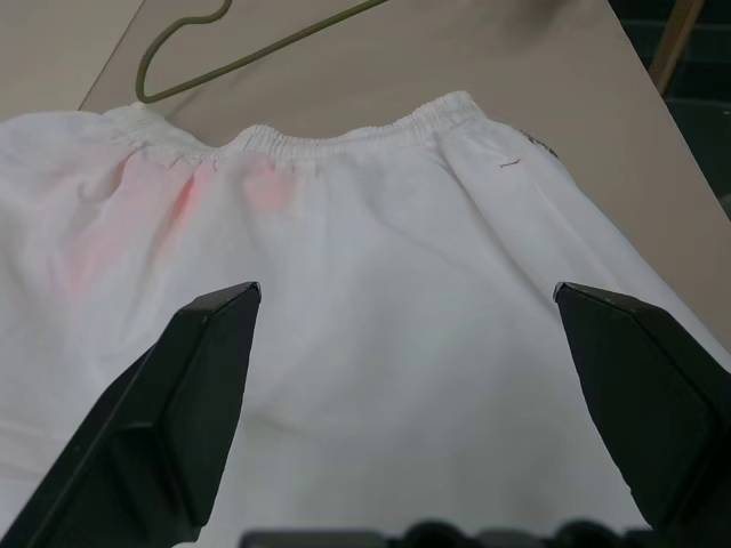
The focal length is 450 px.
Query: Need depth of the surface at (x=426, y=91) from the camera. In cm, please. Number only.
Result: 28.3
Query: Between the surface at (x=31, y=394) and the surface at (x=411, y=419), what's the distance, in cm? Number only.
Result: 16.5
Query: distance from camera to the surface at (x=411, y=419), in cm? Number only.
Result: 16.5
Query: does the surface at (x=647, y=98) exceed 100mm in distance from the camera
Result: yes
